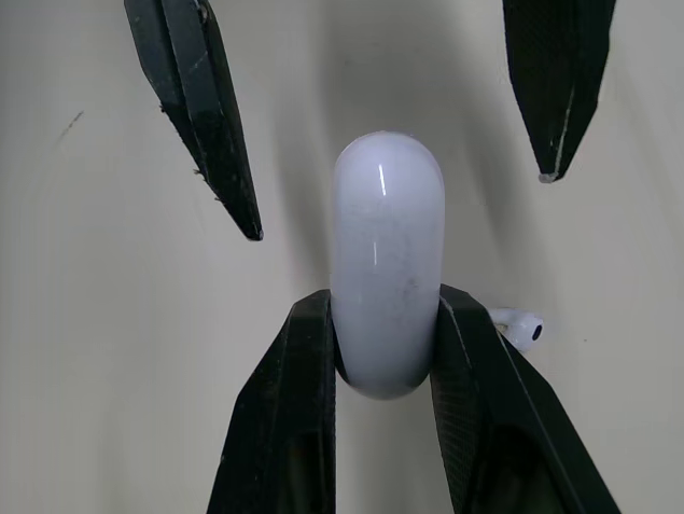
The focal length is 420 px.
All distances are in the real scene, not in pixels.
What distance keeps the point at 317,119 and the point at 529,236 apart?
102mm

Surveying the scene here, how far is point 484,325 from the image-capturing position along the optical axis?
7.2cm

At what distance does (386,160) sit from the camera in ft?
0.236

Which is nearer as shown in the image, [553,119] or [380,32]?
[553,119]

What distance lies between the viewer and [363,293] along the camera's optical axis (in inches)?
2.86

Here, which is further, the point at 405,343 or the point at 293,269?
the point at 293,269

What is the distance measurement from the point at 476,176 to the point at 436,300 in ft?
0.374

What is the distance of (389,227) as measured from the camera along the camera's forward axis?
0.229 feet

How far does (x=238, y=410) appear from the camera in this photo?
0.064 meters

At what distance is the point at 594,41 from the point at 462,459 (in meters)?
0.079

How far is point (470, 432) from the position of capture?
2.50 inches

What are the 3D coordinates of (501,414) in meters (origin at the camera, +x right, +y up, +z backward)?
(0.023, -0.023, -0.060)

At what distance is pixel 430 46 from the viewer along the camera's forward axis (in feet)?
0.615

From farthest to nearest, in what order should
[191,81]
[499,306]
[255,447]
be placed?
[499,306] > [191,81] > [255,447]

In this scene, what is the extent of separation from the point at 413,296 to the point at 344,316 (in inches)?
0.50

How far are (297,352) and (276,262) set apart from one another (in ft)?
0.338

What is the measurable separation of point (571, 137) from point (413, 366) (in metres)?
0.058

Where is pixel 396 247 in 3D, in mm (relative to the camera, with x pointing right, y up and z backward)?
(9, 2, -70)

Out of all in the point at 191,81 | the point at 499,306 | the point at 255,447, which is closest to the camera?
the point at 255,447

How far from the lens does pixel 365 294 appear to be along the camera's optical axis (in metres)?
0.072

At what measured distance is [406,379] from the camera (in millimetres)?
78

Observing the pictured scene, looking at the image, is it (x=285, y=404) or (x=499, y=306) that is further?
(x=499, y=306)

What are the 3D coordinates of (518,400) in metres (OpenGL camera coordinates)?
(0.026, -0.021, -0.062)
